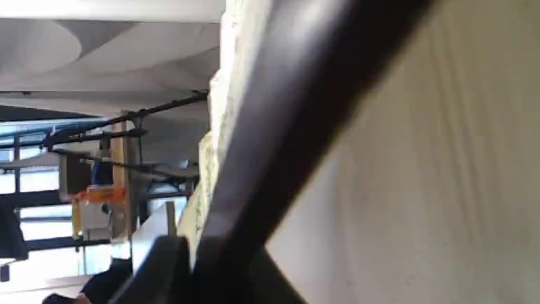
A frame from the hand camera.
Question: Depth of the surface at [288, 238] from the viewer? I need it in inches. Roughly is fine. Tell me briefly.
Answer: The surface at [288, 238] lies at roughly 28 in from the camera.

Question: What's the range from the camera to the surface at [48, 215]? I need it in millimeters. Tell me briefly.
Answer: The distance between the lens and the surface at [48, 215] is 4539 mm.

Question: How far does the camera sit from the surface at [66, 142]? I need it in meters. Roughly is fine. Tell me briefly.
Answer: The surface at [66, 142] has a depth from the camera of 2.73 m.

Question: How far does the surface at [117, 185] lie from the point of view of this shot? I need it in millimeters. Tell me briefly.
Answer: The distance between the lens and the surface at [117, 185] is 3223 mm.

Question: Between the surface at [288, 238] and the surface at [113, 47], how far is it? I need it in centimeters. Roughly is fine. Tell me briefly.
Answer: Between the surface at [113, 47] and the surface at [288, 238], the distance is 205 cm.

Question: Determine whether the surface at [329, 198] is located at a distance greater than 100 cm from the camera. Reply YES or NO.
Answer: NO

